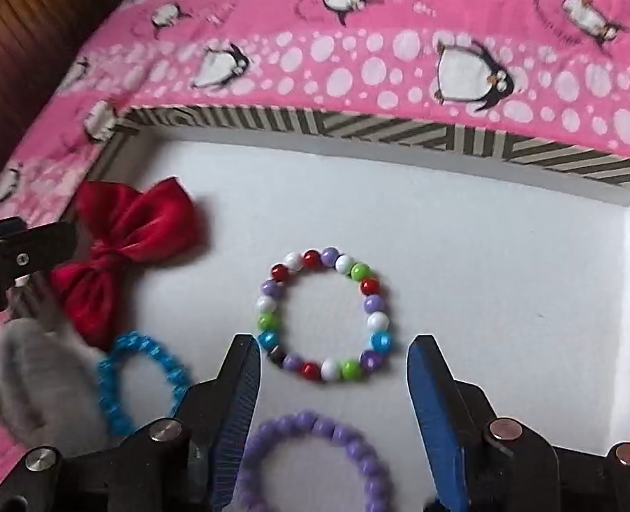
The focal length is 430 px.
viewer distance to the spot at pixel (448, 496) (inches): 3
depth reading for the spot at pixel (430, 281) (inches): 8
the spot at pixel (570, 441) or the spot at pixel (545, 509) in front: spot at pixel (545, 509)
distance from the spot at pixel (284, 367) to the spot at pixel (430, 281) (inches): 3
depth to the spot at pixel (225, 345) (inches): 8
